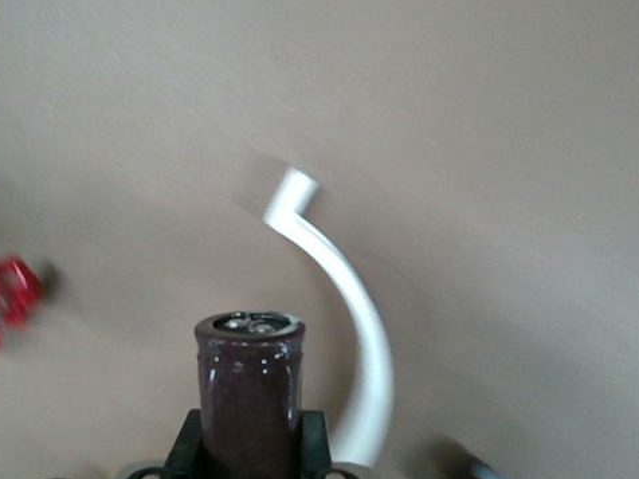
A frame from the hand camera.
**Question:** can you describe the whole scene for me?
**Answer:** The view looks past a black gripper onto a plain beige-grey surface, and the image is fairly blurry. A shiny dark brown cylinder stands upright between the jaws, with a curved white piece behind it. A red object is partly in view at the left edge, and something dark is blurred near the bottom right.

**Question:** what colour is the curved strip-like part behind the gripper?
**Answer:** White

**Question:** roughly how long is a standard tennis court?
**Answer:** A standard tennis court is about 23.8 metres long.

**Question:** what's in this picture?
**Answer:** A dark brown cylinder sits between black gripper jaws, with a curved white part behind it and a blurry red object at the left edge.

**Question:** For the log: distance between the electrolytic capacitor seen at x=250, y=450 and pixel x=469, y=173?
**Answer:** 15.9 cm

**Question:** which one is more distant the electrolytic capacitor seen at x=250, y=450 or pixel x=35, y=299
**Answer:** pixel x=35, y=299

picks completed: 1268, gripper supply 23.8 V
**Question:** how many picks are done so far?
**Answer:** 1268 picks

